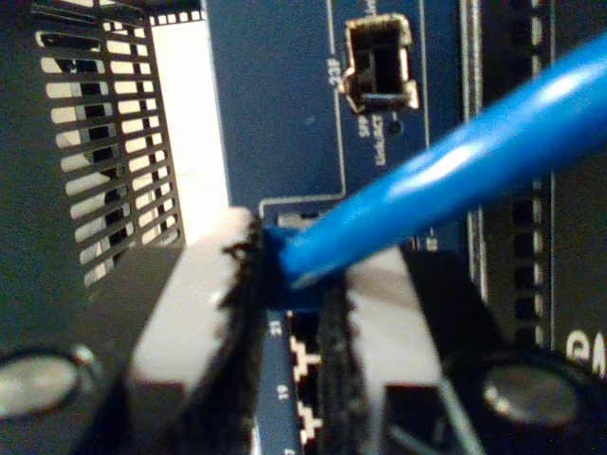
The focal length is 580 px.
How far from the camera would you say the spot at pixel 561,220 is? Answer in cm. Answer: approx. 9.9 centimetres
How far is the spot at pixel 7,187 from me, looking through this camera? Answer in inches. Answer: approx. 11.9 inches
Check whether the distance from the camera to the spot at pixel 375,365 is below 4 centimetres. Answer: nope
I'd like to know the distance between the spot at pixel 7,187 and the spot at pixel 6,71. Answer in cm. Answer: approx. 6.2 centimetres
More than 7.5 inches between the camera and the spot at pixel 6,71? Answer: yep
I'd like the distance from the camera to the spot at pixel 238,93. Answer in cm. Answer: approx. 10.9 centimetres
